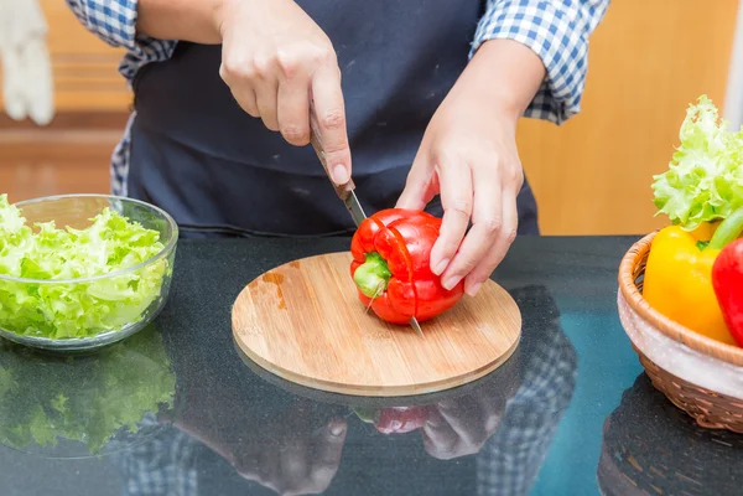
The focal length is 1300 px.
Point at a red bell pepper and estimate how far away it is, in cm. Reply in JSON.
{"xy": [400, 267], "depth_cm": 96.3}
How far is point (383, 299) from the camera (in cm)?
96.5
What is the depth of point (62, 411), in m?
0.883
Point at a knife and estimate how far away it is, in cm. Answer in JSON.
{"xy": [344, 187], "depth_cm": 101.5}
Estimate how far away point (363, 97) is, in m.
1.161
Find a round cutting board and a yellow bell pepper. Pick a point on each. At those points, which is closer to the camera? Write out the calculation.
Round cutting board: at (358, 341), depth: about 95.3 cm
Yellow bell pepper: at (687, 278), depth: about 86.4 cm
Depths: 86.4 < 95.3
Closer: yellow bell pepper
